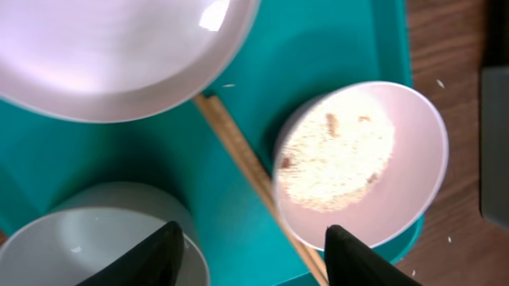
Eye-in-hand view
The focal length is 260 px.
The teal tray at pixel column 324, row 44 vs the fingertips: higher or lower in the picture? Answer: higher
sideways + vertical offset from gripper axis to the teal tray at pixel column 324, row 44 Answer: right: 1.9 inches, then up: 2.2 inches
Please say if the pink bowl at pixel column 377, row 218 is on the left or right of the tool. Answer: right
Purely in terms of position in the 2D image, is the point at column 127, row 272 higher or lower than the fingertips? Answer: lower
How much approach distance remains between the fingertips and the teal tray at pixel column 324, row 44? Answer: about 4.9 inches
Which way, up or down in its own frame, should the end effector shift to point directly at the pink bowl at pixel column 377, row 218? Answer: down
